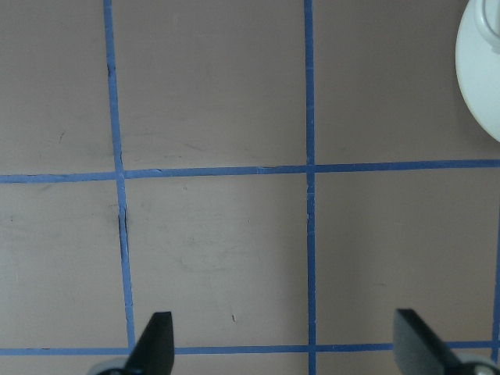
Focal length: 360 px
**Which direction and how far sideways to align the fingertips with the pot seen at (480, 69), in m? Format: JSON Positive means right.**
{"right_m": 0.231}

